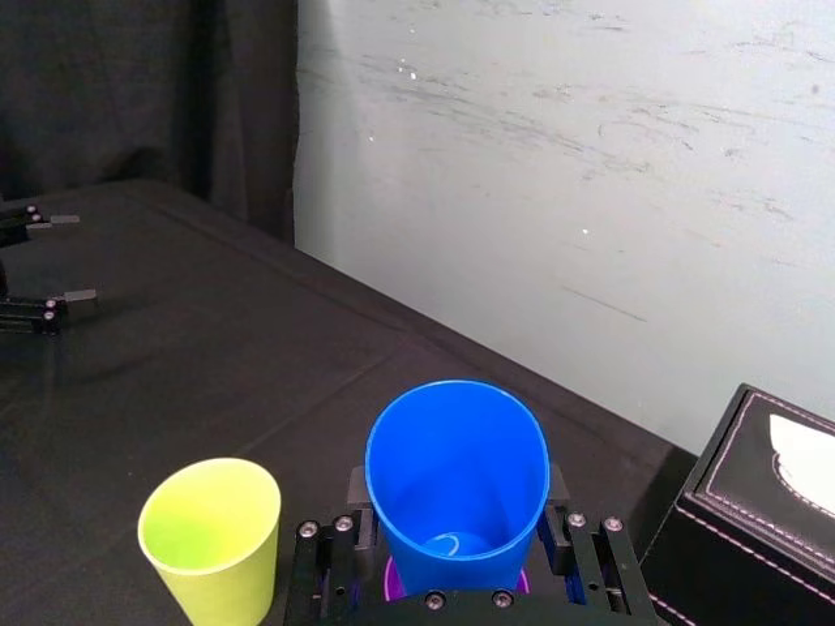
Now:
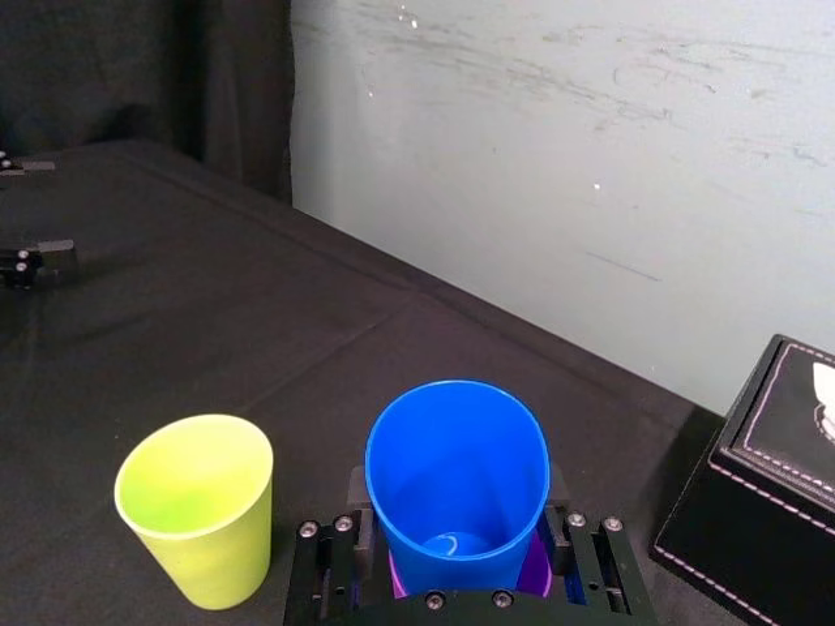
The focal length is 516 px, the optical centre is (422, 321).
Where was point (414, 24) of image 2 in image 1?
[413, 76]
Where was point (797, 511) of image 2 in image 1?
[753, 552]
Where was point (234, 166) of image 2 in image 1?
[238, 203]
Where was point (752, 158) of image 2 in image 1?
[727, 210]
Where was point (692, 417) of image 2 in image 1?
[670, 457]
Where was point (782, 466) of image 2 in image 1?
[739, 510]
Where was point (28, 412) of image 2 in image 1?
[46, 450]
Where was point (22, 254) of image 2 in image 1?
[50, 304]
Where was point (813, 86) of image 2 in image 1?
[779, 148]
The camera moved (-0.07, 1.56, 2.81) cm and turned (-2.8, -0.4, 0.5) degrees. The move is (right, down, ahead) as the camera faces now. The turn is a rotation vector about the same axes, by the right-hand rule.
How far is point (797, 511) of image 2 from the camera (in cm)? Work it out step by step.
In image 1: (753, 552)
Lens distortion: small
Without the rotation = (753, 552) rotated by (2.8, 0.4, -0.5) degrees = (753, 520)
Disparity in x = 753 − 797 = -44 px
Pixels from centre = 753 − 422 = 331 px
Depth = (focal length × move right − pixels from centre × move ahead) / disparity = (516 × (-0.07) − 331 × 2.81) / (-44) = (-36.12 − 930.11) / (-44) = -966.23 / (-44) = 22.0 cm
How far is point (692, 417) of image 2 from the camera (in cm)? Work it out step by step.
In image 1: (670, 457)
Lens distortion: small
Without the rotation = (670, 457) rotated by (2.8, 0.4, -0.5) degrees = (673, 429)
Disparity in x = 673 − 692 = -19 px
Pixels from centre = 673 − 422 = 251 px
Depth = (focal length × move right − pixels from centre × move ahead) / disparity = (516 × (-0.07) − 251 × 2.81) / (-19) = (-36.12 − 705.31) / (-19) = -741.43 / (-19) = 39.0 cm
